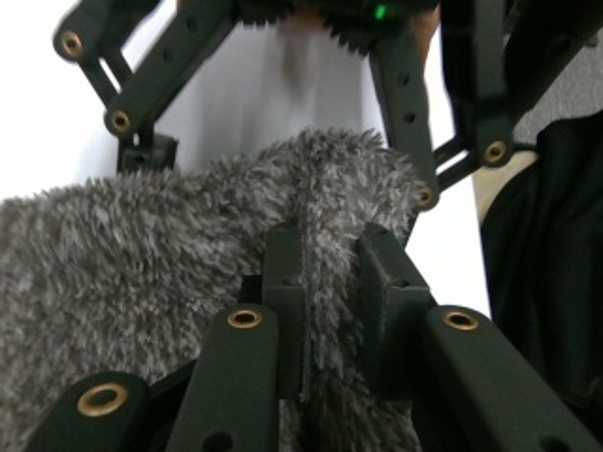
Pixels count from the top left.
Please identify which of the spot at pixel x=558, y=264 and the spot at pixel x=178, y=32 is nearest the camera. Tell me briefly.
The spot at pixel x=178, y=32, by the look of it.
Please identify which of the spot at pixel x=80, y=123 and the spot at pixel x=198, y=27 is nearest the camera. Tell me briefly.
The spot at pixel x=198, y=27, by the look of it.
Please identify which of the spot at pixel x=253, y=249 and the spot at pixel x=432, y=428 is nearest the camera. Tell me briefly.
The spot at pixel x=432, y=428, by the look of it.
Camera-to-spot at pixel x=123, y=38 range? Tell me briefly.
11.3cm, roughly.
Any idea how far the spot at pixel x=253, y=249 is from the spot at pixel x=123, y=38? Answer in a sentence.
I get 7.5cm.
